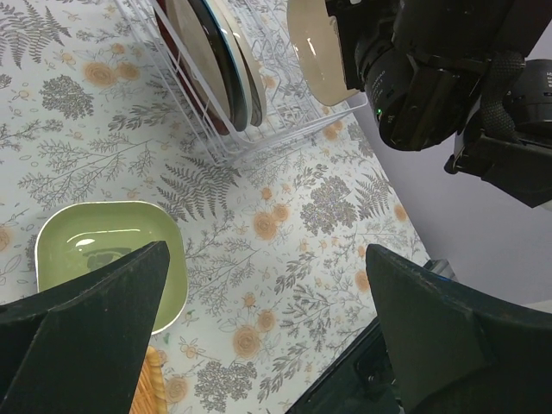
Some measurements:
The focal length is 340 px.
remaining stroke from the jaw tips to the pale green dish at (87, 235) (centimetres):
13
the pale green dish sideways correction (centimetres; count right as positive):
-20
